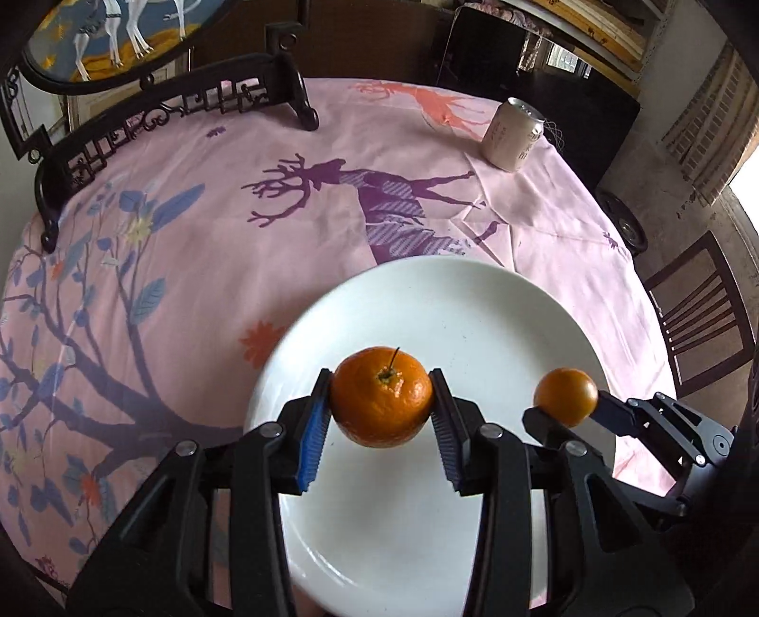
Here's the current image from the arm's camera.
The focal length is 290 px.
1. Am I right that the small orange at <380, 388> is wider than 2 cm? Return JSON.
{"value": true}
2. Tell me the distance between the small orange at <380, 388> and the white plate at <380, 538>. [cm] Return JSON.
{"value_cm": 11.8}
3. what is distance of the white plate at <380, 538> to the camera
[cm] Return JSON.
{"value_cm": 13.2}
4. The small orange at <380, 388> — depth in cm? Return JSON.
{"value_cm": 9.6}
